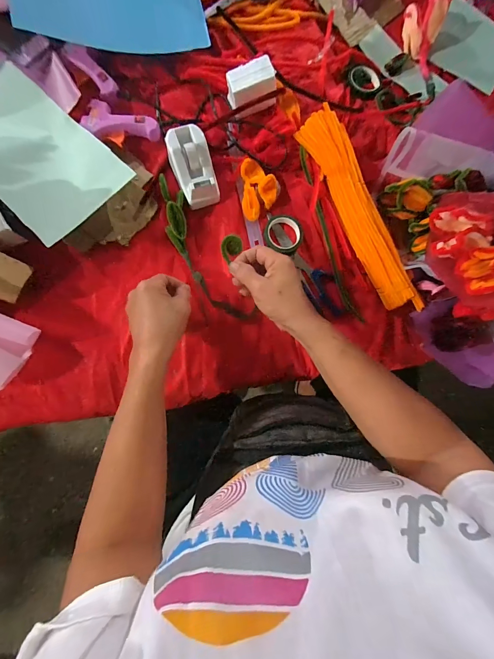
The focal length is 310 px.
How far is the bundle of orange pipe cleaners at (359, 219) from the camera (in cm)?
44.6
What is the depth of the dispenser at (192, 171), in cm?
43.7
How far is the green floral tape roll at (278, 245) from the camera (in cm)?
45.3
